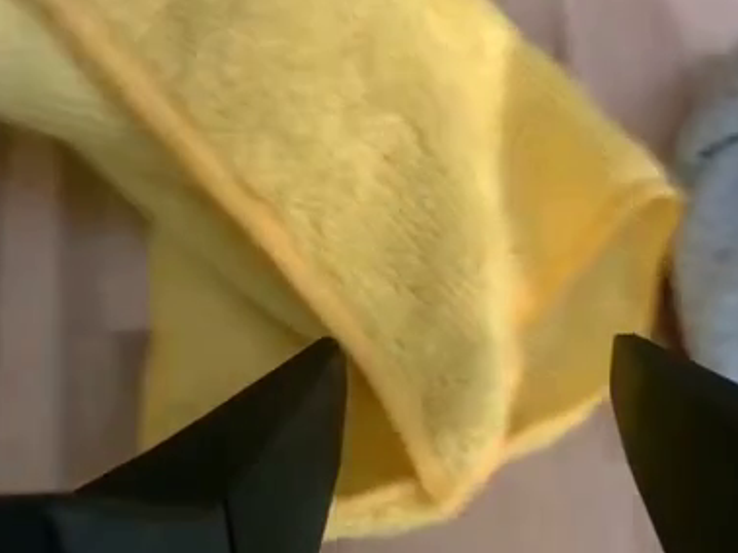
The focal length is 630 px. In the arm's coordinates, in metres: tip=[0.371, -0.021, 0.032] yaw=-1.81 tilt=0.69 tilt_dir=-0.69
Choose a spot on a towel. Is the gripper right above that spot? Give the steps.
Towel: pixel (435, 293)
Spot straight below the gripper: (454, 368)
Gap right in the image ≈ -0.005 m
Gap up in the image ≈ 0.014 m
Image right, in the arm's axes = (cos(yaw), sin(yaw)) = (cos(-1.81), sin(-1.81)) = (-0.237, -0.972)
Image up, in the arm's axes = (-sin(yaw), cos(yaw)) = (0.972, -0.237)
Move = gap right × image right + gap up × image up = -0.005 × (-0.237, -0.972) + 0.014 × (0.972, -0.237) = (0.015, 0.002) m
Target = tip + move = (0.371, -0.021) + (0.015, 0.002) = (0.386, -0.019) m
Distance to move = √(0.015² + 0.002²) = 0.015 m
Lined up (within 0.02 m)? 0.015 < 0.02, so yes
